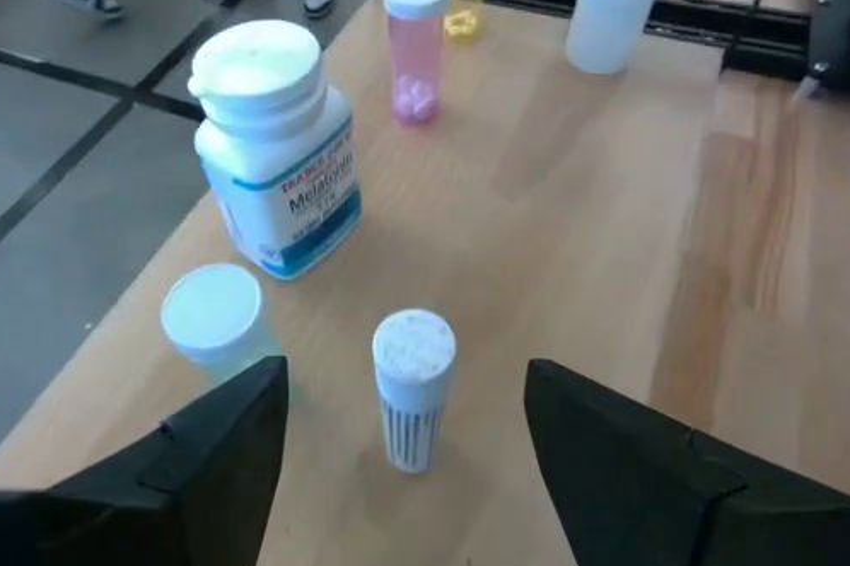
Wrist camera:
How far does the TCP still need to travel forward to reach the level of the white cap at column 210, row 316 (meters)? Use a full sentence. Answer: Moving straight along its axis, the tool tip reaches the level of the white cap at column 210, row 316 after 0.035 meters.
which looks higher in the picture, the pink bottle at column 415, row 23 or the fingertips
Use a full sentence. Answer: In the picture, the pink bottle at column 415, row 23 appears higher than the fingertips.
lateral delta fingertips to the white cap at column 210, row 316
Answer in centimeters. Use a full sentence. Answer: Laterally, the white cap at column 210, row 316 lies away from the gripper tips by 5.1 centimeters to the left.
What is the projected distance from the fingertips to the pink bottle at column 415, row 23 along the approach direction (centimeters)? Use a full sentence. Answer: The approach-axis offset between the TCP and the pink bottle at column 415, row 23 is 15.6 centimeters.
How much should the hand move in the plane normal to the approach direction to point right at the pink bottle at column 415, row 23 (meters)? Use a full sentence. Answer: The sideways and vertical offset from the gripper's axis to the pink bottle at column 415, row 23 is 0.009 meters to the right and 0.082 meters up.
